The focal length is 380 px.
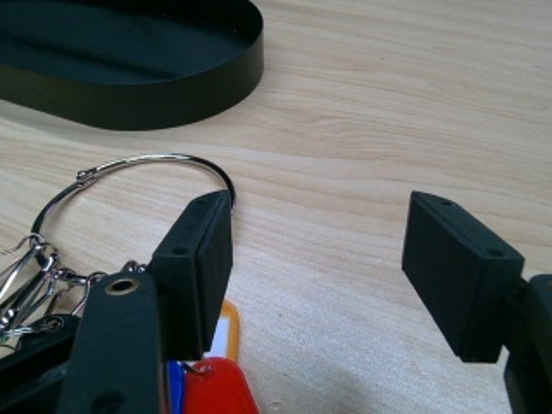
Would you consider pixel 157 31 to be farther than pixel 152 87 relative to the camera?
Yes

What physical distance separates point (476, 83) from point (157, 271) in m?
0.275

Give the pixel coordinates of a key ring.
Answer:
(138, 173)

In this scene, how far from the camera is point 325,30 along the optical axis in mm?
319

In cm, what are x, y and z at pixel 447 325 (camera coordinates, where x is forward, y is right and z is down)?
(8.2, 3.8, 2.6)

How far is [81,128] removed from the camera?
220mm

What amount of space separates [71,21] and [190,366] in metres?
0.319

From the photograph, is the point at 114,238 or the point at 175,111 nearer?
the point at 114,238

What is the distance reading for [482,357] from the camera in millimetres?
76

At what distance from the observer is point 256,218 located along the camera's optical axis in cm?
17.7

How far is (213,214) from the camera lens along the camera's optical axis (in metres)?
0.093

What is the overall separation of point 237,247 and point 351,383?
0.235 feet

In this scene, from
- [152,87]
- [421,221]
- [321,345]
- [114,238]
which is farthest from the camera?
[152,87]

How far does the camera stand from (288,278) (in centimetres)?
15.5

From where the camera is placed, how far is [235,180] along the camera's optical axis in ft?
0.635

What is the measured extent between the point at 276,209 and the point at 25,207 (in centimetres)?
11.9

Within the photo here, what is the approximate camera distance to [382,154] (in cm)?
20.9

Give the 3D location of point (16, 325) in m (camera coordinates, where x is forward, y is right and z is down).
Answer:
(0.120, -0.082, 0.038)
